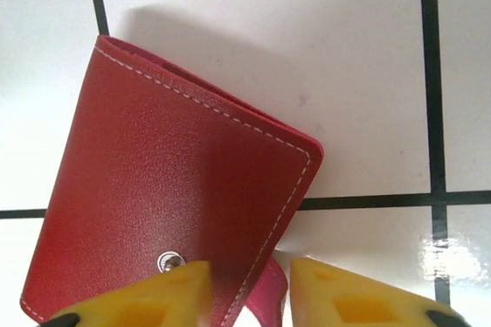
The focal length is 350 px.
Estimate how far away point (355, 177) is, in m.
0.10
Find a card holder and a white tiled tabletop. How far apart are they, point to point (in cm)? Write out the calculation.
Card holder: at (173, 191), depth ≈ 9.7 cm
White tiled tabletop: at (268, 8), depth ≈ 10.1 cm
Difference in the image plane ≈ 6.0 cm
Depth difference = 10.1 - 9.7 = 0.4 cm
Total distance = √(difference in the image plane² + depth difference²) = √(6.0² + 0.4²) = 6.0 cm
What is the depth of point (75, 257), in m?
0.11
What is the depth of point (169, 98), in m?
0.09
